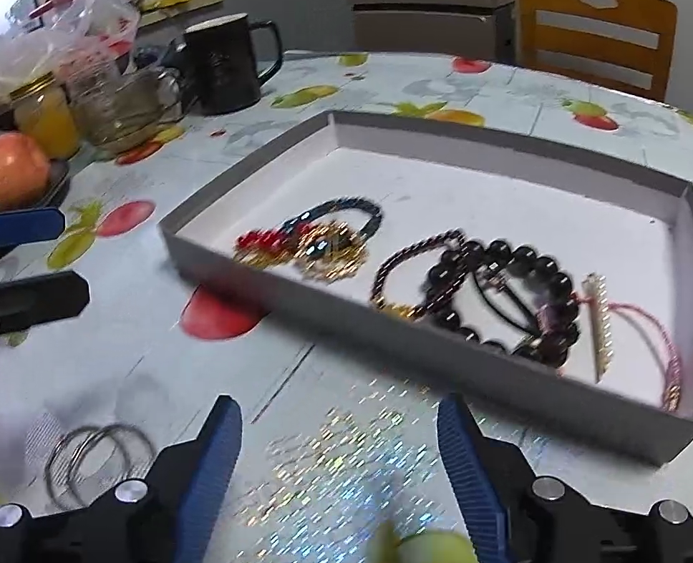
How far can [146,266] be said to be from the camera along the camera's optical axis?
0.278 m

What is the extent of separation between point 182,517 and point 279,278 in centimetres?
13.3

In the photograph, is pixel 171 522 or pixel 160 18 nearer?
pixel 171 522

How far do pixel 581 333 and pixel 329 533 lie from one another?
5.76 inches

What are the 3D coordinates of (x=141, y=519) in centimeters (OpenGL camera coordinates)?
(-3.8, -4.4, -6.7)

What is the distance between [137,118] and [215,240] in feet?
0.942

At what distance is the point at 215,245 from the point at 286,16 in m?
1.318

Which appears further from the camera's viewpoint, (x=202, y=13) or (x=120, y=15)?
(x=202, y=13)

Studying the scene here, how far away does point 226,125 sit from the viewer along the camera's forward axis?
1.522 feet

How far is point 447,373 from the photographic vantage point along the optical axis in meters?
0.176

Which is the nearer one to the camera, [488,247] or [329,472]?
[329,472]

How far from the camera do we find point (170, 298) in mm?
249

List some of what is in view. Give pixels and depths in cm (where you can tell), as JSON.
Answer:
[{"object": "black bead bracelet", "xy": [513, 287]}, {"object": "grey shallow tray", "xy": [692, 230], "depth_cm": 20.3}, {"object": "black mug", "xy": [227, 62], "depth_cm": 45.3}, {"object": "blue bead bracelet", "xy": [349, 204]}, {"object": "dark plate", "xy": [58, 179], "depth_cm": 37.3}]

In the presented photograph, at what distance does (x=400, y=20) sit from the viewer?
0.989 m

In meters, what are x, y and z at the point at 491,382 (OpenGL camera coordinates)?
(0.057, -0.039, -0.163)

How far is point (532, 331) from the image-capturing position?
0.196 metres

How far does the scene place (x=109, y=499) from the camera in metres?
0.068

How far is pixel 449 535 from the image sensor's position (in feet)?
0.443
